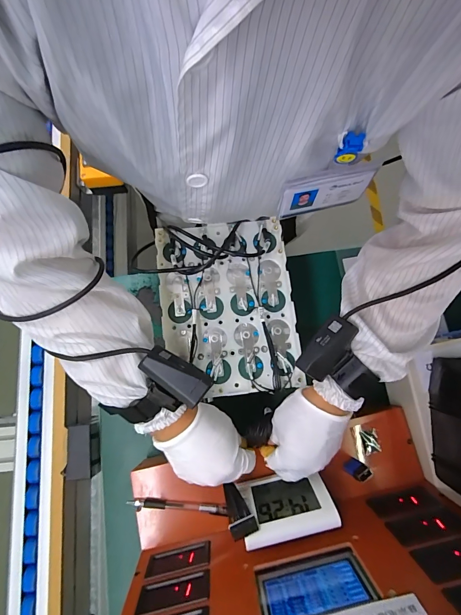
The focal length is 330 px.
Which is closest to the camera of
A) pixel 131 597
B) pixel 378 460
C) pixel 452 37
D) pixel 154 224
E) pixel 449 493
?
pixel 452 37

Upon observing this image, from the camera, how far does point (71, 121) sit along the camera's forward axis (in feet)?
0.826

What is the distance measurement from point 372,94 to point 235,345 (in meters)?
0.306

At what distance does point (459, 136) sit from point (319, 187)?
0.120 m

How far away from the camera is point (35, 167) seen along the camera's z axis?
9.85 inches

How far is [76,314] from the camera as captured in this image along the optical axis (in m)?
0.301

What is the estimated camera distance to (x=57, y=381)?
21.71 inches

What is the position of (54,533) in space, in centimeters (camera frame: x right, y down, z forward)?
(-26.9, 34.4, 50.7)

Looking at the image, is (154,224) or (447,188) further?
(154,224)

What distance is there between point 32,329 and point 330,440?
0.326 metres

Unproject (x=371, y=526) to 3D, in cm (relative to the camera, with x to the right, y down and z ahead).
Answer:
(17.1, 26.4, 40.1)

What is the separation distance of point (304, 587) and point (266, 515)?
0.250 feet

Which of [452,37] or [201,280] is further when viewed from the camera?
[201,280]

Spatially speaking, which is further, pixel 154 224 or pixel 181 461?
pixel 154 224

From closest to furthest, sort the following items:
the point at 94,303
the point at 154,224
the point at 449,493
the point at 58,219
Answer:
the point at 58,219
the point at 94,303
the point at 449,493
the point at 154,224

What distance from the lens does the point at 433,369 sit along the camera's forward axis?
451 mm

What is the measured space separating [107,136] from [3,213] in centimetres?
9.8

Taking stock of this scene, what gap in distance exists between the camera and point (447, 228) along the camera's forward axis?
0.297 m

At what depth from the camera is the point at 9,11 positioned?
0.169 m

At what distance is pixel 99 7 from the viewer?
0.176 metres

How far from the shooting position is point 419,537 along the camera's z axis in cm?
37.1

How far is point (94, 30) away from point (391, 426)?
55.3cm

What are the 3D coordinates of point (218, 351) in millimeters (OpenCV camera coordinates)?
(-15, 58, 439)
